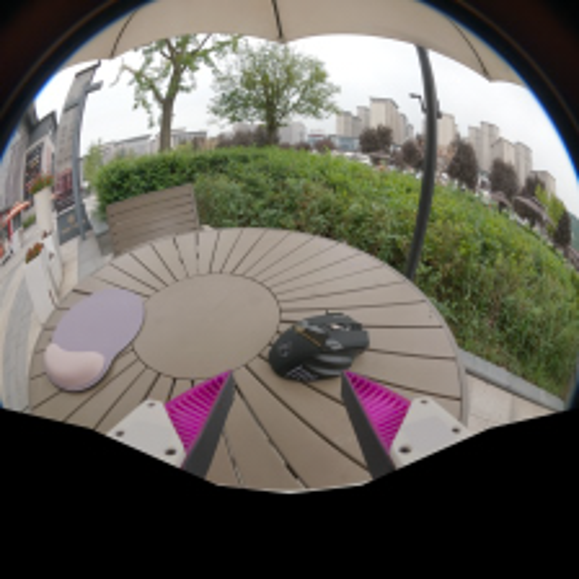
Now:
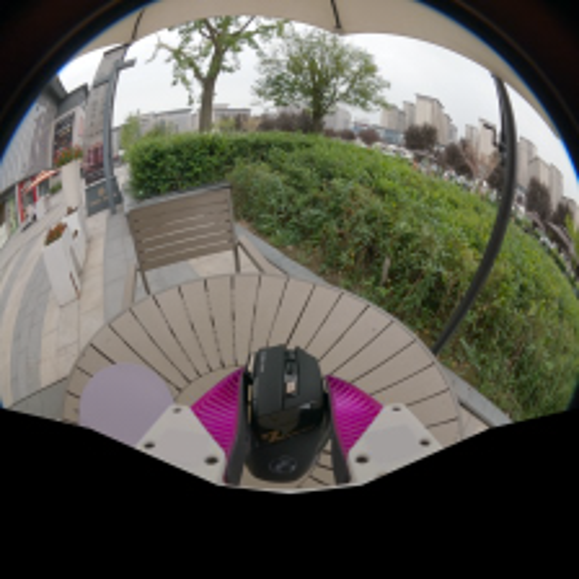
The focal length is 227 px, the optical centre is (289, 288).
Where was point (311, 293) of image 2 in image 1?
[264, 234]
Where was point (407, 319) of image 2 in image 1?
hidden
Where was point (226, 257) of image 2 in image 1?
hidden
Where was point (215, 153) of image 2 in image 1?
[176, 171]
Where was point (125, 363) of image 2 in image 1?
[103, 291]
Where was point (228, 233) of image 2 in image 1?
[193, 224]
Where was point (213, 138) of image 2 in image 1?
[174, 156]
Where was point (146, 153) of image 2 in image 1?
[112, 174]
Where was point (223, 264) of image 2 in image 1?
hidden
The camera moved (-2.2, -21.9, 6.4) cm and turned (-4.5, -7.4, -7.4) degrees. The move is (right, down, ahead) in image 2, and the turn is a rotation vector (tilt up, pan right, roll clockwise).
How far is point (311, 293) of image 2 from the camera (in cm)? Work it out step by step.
In image 1: (264, 234)
Lens distortion: small
Without the rotation = (264, 234) rotated by (4.5, 7.4, 7.4) degrees = (302, 214)
Disparity in y = 214 − 293 = -79 px
Pixels from centre = 214 − 288 = -74 px
Depth = (focal length × move down − pixels from centre × move ahead) ÷ disparity = (227 × (-21.9) − (-74) × 6.4) ÷ (-79) = (-4971.3 − (-473.6)) ÷ (-79) = -4497.7 ÷ (-79) = 56.9 cm
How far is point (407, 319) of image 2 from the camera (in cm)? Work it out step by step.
In image 1: hidden, so can't triangulate
Depth by eye ≈ 151.1 cm
